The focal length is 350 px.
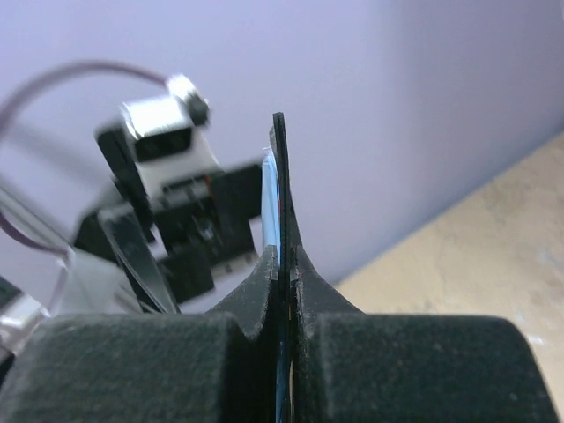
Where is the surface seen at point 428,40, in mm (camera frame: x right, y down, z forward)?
(259, -324, 630)

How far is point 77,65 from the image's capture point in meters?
0.541

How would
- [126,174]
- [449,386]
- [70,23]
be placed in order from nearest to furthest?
[449,386] < [126,174] < [70,23]

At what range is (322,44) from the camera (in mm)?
602

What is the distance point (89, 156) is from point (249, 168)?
48.1 cm

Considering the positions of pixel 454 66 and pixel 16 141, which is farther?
pixel 454 66

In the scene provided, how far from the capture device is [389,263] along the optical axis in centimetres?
73.3

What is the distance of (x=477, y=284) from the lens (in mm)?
577

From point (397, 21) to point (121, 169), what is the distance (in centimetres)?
54.7

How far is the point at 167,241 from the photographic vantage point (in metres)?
0.264

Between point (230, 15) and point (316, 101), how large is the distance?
204 mm

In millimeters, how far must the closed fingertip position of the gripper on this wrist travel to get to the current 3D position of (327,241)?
629

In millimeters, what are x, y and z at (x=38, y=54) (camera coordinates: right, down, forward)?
(-385, -250, 527)

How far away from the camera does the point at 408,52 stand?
24.95 inches

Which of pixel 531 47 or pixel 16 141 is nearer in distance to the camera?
pixel 16 141

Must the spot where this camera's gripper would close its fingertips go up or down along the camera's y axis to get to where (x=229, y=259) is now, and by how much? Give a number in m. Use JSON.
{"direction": "down", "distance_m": 0.021}

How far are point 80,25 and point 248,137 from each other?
30.8cm

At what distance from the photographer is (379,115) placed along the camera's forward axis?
26.59 inches

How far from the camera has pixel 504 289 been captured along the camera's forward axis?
541 mm

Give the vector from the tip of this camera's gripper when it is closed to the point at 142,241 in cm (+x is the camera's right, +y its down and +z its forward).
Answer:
(-9.3, 0.0, 7.3)

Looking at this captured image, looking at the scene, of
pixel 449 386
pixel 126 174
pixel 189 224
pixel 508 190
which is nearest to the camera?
pixel 449 386

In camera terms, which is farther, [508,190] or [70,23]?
[508,190]

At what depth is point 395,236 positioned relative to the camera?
31.40 inches

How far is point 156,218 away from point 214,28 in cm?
43.6

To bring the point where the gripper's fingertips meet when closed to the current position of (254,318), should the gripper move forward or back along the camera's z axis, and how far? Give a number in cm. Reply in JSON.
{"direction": "back", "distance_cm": 7.5}

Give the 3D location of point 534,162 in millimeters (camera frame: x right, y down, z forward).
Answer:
(504, -109, 698)

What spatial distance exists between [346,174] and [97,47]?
0.491m
